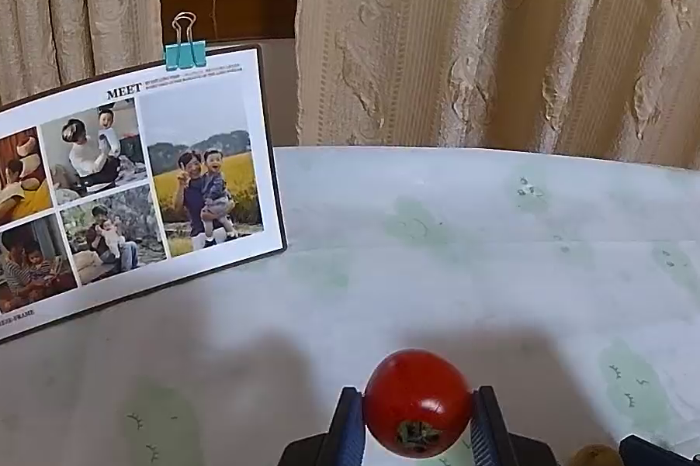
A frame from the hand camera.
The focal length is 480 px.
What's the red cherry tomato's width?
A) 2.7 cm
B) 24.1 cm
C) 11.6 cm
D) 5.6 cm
A)
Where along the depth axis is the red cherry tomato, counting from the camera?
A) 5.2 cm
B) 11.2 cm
B)
